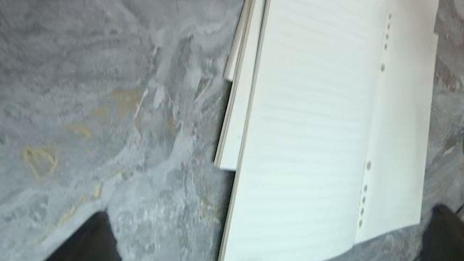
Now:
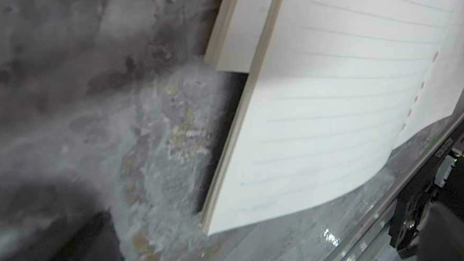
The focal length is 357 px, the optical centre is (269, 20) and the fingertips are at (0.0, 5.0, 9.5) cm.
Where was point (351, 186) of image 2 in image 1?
[326, 255]
